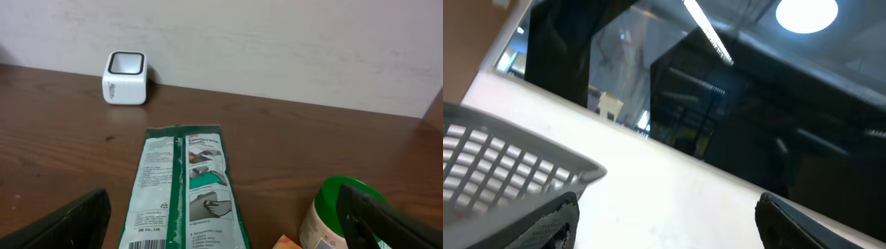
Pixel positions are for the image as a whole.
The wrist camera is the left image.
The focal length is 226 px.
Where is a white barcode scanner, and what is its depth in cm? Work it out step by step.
Pixel: (124, 78)
Endpoints: (102, 77), (146, 77)
Apparent span = 146 - 102 = 44 px
Real span: about 8.9 cm
Distance from the camera = focal length * real span / apparent span = 226 * 8.9 / 44 = 45.7 cm
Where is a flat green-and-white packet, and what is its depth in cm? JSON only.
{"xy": [186, 193], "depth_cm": 27.8}
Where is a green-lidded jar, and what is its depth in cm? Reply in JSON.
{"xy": [326, 200], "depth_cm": 21.7}
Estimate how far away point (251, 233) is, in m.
0.268
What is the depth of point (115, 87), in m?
0.474
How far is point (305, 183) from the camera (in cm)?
35.1
